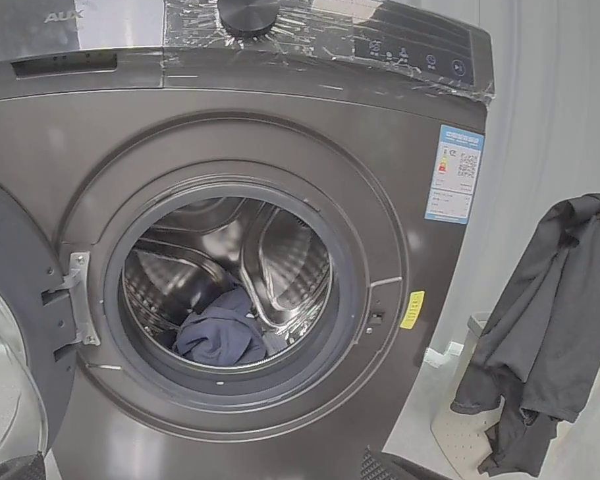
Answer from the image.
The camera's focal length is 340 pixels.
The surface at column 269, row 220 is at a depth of 68.0 centimetres.
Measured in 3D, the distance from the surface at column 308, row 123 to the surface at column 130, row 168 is 19.2 centimetres.
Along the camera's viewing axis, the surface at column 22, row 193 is 29.7 centimetres out.
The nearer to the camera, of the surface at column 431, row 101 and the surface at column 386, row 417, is the surface at column 431, row 101.
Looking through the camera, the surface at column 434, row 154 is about 39.6 centimetres away.
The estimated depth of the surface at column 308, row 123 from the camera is 35.3 centimetres.
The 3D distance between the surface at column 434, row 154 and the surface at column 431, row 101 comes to 5.9 centimetres.
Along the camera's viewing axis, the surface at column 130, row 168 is 33.2 centimetres out.
